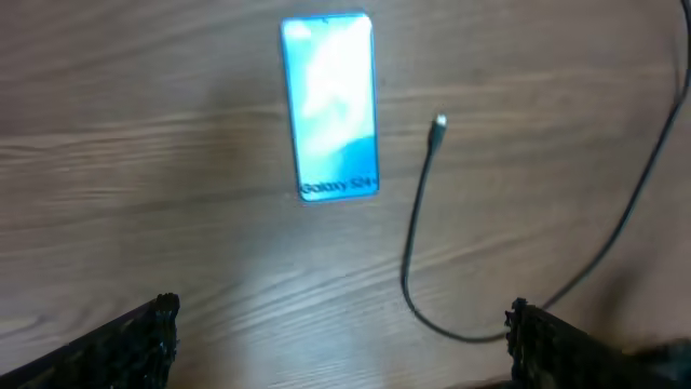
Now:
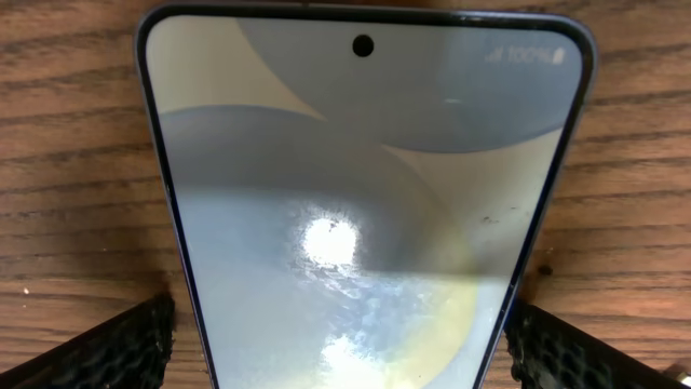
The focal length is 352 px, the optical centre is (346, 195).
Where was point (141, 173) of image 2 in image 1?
[273, 64]
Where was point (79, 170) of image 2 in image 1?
[257, 65]
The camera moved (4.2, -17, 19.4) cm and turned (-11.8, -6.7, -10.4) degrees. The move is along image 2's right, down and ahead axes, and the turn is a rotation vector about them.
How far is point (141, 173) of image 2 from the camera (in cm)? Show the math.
Same point in image 1: (273, 64)
Lens distortion: small
Corrected for the turn = (273, 64) rotated by (11.8, 6.7, 10.4) degrees = (343, -33)
Parallax in y = -33 - 173 = -206 px
Pixels from centre = -33 - 195 = -228 px
Depth = (focal length * move down - pixels from centre * move ahead) / parallax = (352 * (-17) - (-228) * 19.4) / (-206) = (-5984 - (-4423.2)) / (-206) = -1560.8 / (-206) = 7.6 cm
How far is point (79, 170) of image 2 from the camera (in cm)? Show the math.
Same point in image 1: (257, 65)
Lens distortion: small
Corrected for the turn = (257, 65) rotated by (11.8, 6.7, 10.4) degrees = (326, -34)
Parallax in x = 326 - 79 = 247 px
Pixels from centre = 326 - 346 = -20 px
Depth = (focal length * move right - pixels from centre * move ahead) / parallax = (352 * 4.2 - (-20) * 19.4) / 247 = (1478.4 - (-388)) / 247 = 1866.4 / 247 = 7.6 cm
